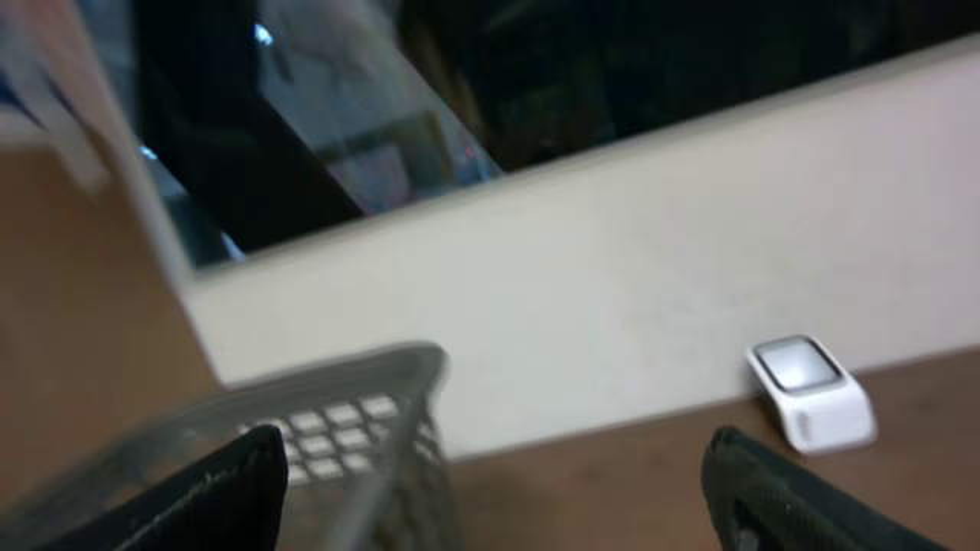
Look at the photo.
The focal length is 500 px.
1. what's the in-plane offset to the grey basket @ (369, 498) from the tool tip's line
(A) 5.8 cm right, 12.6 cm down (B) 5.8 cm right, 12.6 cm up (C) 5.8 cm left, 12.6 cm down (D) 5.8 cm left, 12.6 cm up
(C)
